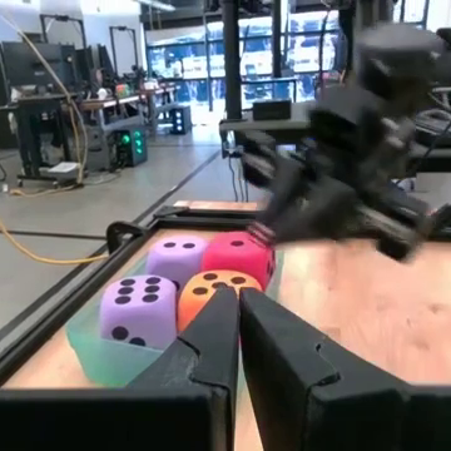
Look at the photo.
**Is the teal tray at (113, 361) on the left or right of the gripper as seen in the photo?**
Easy: left.

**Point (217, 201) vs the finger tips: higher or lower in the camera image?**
Point (217, 201) is higher in the camera image.

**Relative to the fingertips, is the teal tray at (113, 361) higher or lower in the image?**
In the image, the teal tray at (113, 361) appears lower than the fingertips.

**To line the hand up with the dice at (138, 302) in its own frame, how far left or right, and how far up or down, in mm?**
Aligning the claw with the dice at (138, 302) in the end effector's frame takes 72 mm to the left and 153 mm down.

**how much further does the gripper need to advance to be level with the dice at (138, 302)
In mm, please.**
Looks like 262 mm.

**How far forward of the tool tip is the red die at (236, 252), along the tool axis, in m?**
0.343 m from the fingertips.

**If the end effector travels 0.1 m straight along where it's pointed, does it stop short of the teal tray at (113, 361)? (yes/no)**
Yes.

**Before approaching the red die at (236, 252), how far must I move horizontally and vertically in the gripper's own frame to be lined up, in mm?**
It's 32 mm to the right and 133 mm down.

